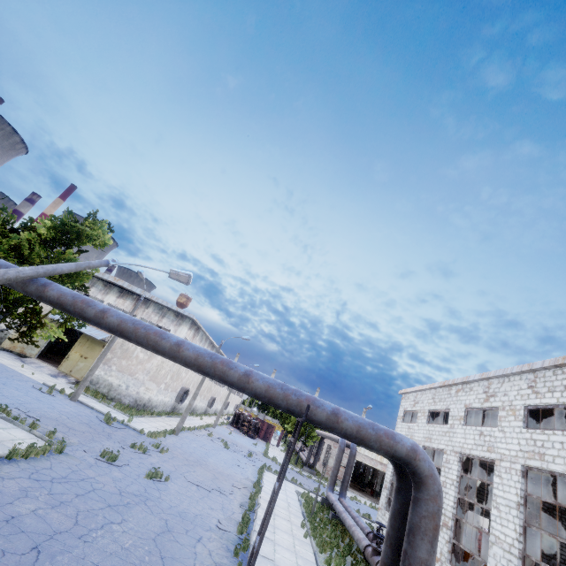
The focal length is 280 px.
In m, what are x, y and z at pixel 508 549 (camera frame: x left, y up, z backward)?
(-9.06, -10.69, -11.34)

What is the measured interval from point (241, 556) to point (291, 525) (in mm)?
6671

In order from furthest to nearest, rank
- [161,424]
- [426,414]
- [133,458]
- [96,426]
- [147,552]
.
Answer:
[161,424] > [426,414] > [96,426] > [133,458] > [147,552]

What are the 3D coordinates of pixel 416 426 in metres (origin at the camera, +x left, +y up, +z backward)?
(-10.46, -11.22, -22.09)

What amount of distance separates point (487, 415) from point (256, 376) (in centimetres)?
2375

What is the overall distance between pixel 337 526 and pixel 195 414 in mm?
30743

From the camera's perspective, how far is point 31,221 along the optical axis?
13.3m

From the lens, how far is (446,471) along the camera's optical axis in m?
16.8

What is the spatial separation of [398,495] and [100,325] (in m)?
8.43

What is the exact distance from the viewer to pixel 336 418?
6.38m

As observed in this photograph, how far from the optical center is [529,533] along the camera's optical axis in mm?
11688

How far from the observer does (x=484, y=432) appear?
49.3ft

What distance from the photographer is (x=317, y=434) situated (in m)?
38.5

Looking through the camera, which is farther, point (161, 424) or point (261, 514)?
point (161, 424)

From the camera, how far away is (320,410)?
6.43 metres

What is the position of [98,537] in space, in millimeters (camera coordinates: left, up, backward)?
(5088, -7016, -7809)

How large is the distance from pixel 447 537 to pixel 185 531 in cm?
1368

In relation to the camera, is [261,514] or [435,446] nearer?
[261,514]

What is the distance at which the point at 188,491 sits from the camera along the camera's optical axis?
543 inches

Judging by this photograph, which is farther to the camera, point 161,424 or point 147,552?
point 161,424

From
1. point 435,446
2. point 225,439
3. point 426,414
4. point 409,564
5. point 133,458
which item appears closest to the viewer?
point 409,564

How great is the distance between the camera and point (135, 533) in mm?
8695

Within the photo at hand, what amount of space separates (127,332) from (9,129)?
362ft
